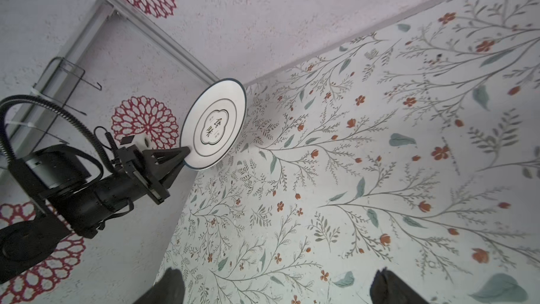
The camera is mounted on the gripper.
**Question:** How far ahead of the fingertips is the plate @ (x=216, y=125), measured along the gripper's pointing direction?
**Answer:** Something like 33 cm.

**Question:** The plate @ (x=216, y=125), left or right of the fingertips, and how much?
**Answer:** 13 cm to the left.

